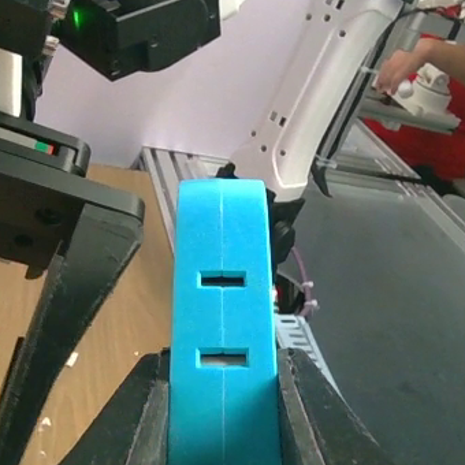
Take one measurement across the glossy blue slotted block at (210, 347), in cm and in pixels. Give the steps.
Real size ≈ 1.6 cm
Opposite edges: (171, 347), (274, 347)
Size in pixels = 274 - 171 = 103 px
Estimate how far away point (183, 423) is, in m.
0.076
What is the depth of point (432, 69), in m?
1.483
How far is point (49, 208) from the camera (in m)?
0.157
